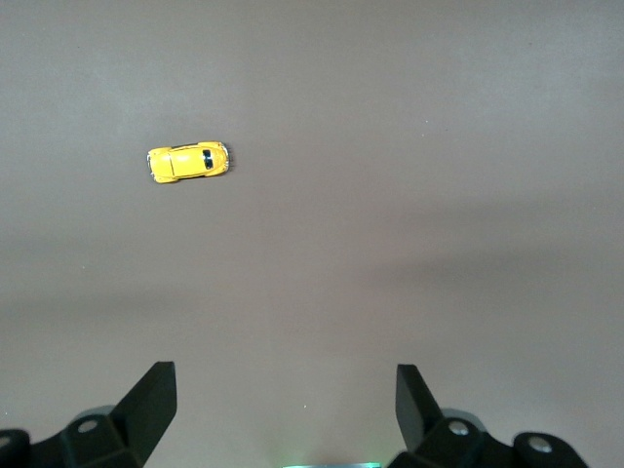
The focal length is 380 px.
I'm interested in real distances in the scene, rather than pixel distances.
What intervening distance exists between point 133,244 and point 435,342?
488 mm

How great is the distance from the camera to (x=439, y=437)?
0.101 metres

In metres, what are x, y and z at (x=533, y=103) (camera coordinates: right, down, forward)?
(0.299, -0.179, 0.509)

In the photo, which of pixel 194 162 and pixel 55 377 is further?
pixel 55 377

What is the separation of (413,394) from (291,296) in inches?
18.19

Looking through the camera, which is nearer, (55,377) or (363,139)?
(363,139)

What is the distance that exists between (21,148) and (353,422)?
65.7 centimetres

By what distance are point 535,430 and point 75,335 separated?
2.539ft

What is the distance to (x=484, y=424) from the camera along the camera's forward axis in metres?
0.631

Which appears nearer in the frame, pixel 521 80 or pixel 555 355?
pixel 521 80

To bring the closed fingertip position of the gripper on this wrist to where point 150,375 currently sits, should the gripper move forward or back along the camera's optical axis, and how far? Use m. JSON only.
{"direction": "back", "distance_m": 0.030}

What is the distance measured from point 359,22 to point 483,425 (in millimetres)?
654

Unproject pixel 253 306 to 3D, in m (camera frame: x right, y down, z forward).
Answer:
(-0.095, 0.110, 0.582)

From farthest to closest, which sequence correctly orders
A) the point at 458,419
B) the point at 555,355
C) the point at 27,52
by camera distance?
the point at 555,355 > the point at 27,52 > the point at 458,419

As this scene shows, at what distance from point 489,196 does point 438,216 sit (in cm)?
7.8

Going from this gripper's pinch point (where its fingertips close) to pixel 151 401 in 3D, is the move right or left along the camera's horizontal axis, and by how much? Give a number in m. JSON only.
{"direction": "left", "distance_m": 0.045}

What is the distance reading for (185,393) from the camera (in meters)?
0.621

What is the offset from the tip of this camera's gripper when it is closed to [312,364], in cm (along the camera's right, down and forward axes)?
(0.8, 14.7, 44.2)

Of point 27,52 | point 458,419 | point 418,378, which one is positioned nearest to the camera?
point 458,419

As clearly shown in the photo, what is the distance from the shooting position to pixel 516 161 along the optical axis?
20.78 inches

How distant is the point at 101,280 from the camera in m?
0.572

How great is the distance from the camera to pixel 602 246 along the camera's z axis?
1.821 feet

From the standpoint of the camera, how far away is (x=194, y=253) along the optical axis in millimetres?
563

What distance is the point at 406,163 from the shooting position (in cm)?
52.9

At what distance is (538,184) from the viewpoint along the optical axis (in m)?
0.535

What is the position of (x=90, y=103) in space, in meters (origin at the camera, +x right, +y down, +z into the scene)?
(-0.307, -0.180, 0.512)

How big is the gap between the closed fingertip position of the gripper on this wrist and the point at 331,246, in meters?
0.398
